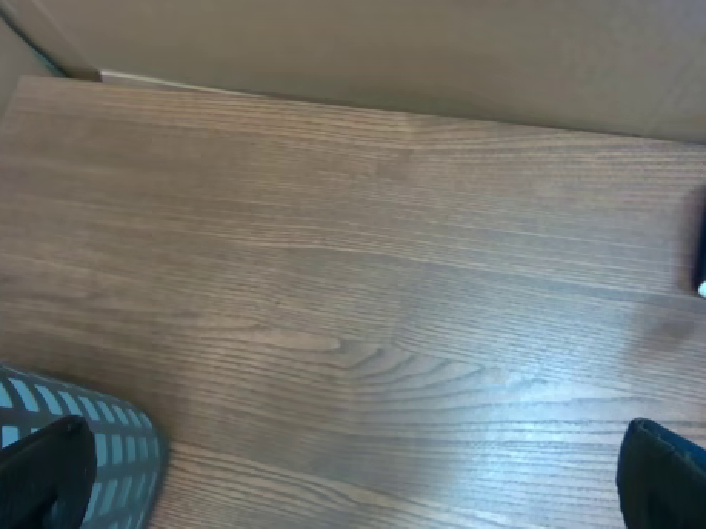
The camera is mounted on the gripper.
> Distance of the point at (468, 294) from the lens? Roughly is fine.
0.48 metres
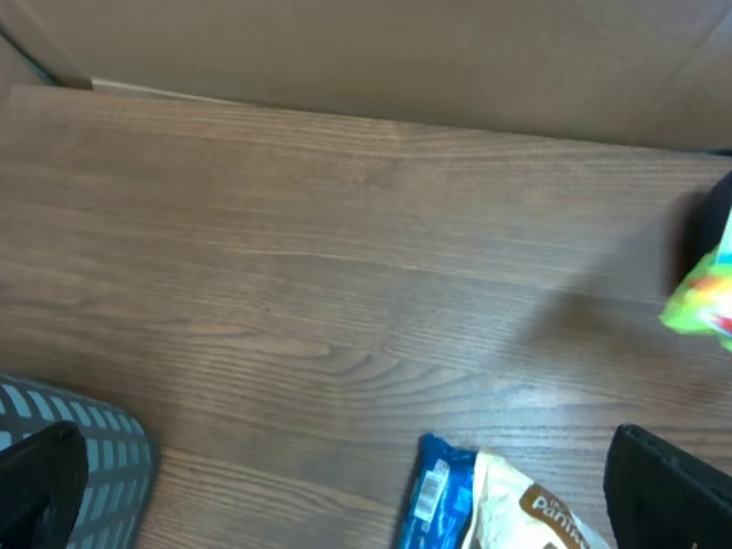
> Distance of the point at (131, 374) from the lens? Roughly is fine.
0.48 metres
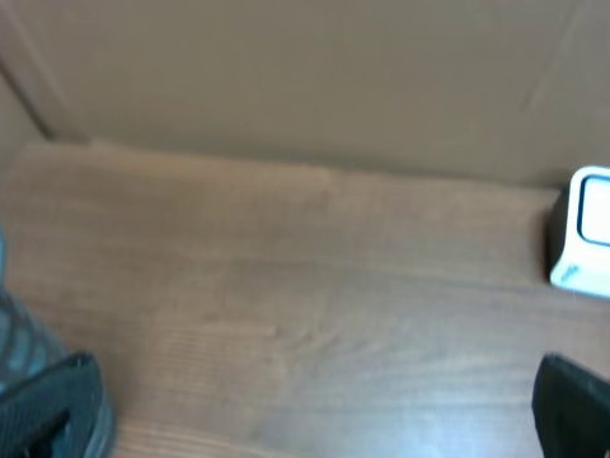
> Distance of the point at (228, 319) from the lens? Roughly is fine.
0.48 metres
